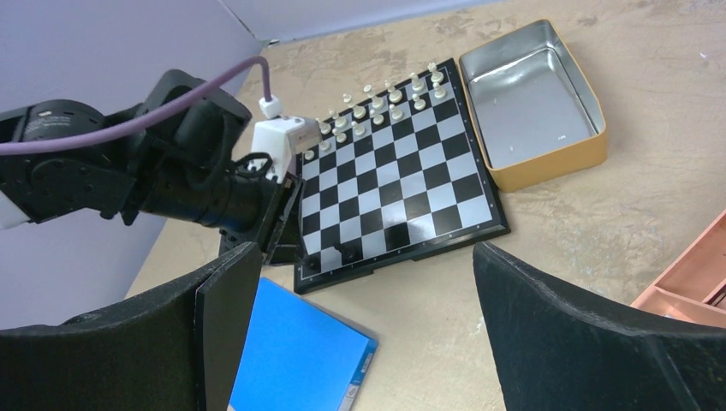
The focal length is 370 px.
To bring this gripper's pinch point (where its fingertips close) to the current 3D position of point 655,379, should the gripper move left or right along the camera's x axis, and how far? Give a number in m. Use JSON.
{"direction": "right", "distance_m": 0.045}

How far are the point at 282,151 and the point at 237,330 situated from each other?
0.869 ft

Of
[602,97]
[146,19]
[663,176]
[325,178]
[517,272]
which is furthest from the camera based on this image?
[146,19]

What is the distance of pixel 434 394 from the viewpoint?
0.364 metres

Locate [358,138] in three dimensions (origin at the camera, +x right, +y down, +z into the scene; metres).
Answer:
(-0.017, -0.109, 0.553)

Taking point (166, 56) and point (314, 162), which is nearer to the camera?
point (314, 162)

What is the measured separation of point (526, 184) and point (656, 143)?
125 mm

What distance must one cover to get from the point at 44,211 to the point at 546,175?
0.438 m

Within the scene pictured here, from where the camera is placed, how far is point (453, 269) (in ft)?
1.346

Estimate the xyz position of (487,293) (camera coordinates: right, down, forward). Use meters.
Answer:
(0.042, 0.029, 0.132)

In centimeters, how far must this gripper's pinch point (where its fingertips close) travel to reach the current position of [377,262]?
29.8

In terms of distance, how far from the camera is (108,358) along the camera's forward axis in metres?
0.063

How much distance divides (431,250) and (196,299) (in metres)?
0.342

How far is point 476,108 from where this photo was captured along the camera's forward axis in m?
0.485

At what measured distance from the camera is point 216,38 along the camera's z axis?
2.720 ft

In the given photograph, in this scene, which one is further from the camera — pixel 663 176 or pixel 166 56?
pixel 166 56

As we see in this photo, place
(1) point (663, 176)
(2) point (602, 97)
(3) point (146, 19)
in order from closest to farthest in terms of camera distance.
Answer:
(1) point (663, 176) < (2) point (602, 97) < (3) point (146, 19)

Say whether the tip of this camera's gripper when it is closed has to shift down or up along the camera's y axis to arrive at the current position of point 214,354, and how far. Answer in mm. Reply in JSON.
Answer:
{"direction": "down", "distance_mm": 25}

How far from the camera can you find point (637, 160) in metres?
0.364

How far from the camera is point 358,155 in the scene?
0.539 m

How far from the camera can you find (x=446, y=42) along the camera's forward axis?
22.70 inches

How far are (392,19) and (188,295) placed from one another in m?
0.708

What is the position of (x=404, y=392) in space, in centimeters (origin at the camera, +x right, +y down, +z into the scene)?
(3.5, 18.5, 37.9)

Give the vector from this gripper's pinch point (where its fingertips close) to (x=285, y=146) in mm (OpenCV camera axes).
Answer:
(-81, -78, 214)

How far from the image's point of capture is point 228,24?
2.783 ft

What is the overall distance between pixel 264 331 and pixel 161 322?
0.448 metres

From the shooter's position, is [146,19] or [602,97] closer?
[602,97]
